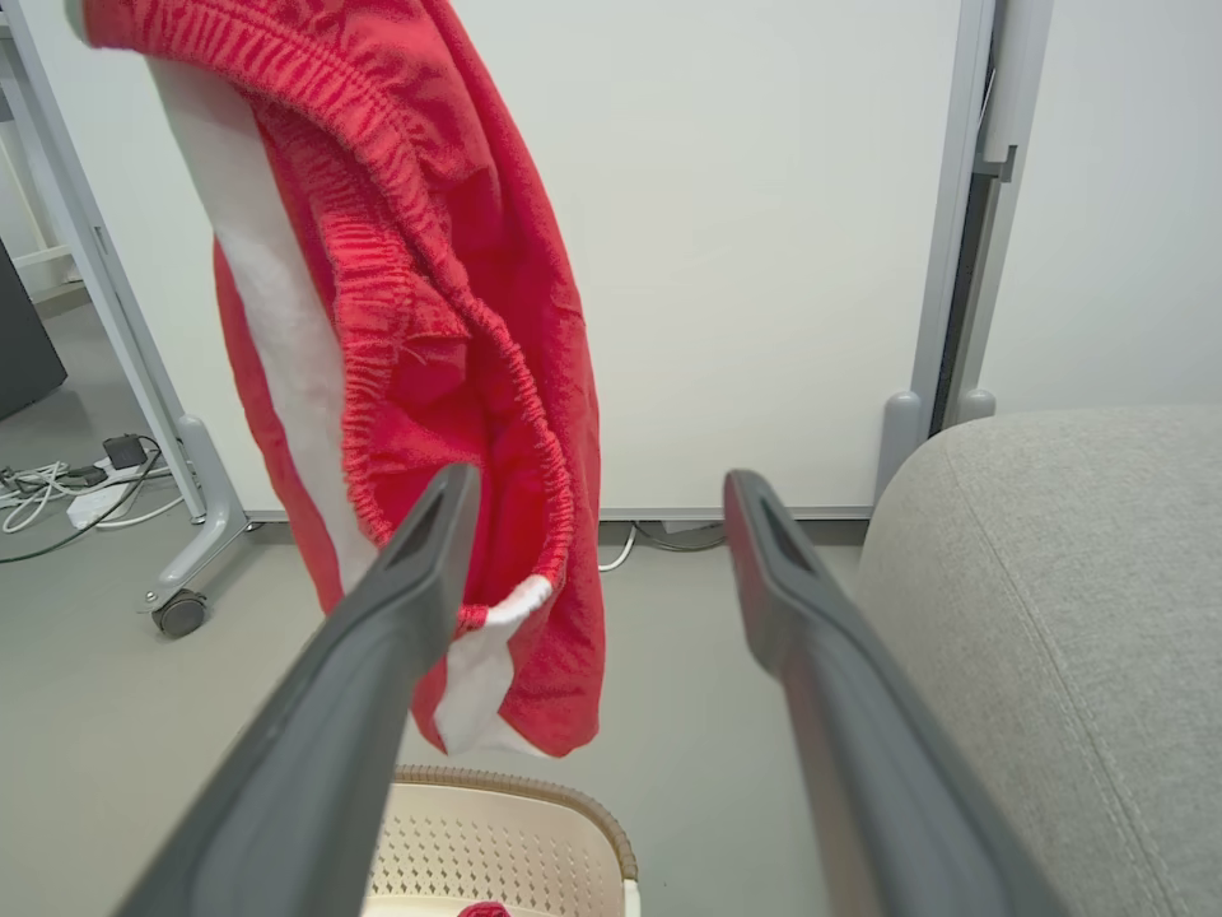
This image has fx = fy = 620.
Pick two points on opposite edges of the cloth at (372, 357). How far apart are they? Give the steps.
Real size ≈ 9.1 cm
Edge pixels: (246, 410), (570, 275)
Size in pixels = √((570 − 246)² + (410 − 275)²) = 351 px
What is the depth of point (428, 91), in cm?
13.7
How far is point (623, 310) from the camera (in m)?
0.71
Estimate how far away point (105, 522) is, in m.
1.10
